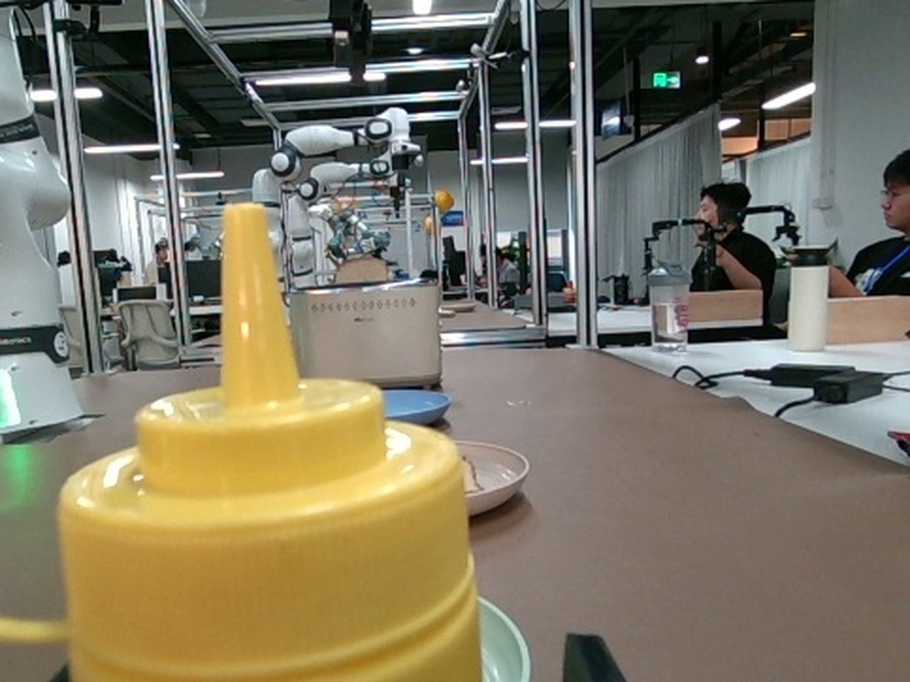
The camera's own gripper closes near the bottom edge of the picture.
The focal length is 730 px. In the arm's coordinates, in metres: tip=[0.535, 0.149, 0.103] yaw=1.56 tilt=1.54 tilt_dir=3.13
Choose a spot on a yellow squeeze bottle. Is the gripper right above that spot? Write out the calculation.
Yellow squeeze bottle: pixel (276, 658)
Where the gripper would land: below the picture
Error right in the picture ~ -0.003 m
Error up in the picture ~ -0.072 m (measured parallel to the ground, though from here the point appears above the landing spot)
Picture right, in the arm's axes = (cos(yaw), sin(yaw)) = (cos(1.56), sin(1.56)) = (0.011, 1.000)
Picture up, in the arm's axes = (-sin(yaw), cos(yaw)) = (-1.000, 0.011)
Move = error right * picture right + error up * picture up = -0.003 * (0.011, 1.000) + (-0.072) * (-1.000, 0.011) = (0.072, -0.004) m
Target = tip + move = (0.535, 0.149) + (0.072, -0.004) = (0.607, 0.145) m
Length of the move = sqrt(0.072**2 + (-0.004)**2) = 0.072 m
Lined up (within 0.02 m)? 0.072 >= 0.02, so no
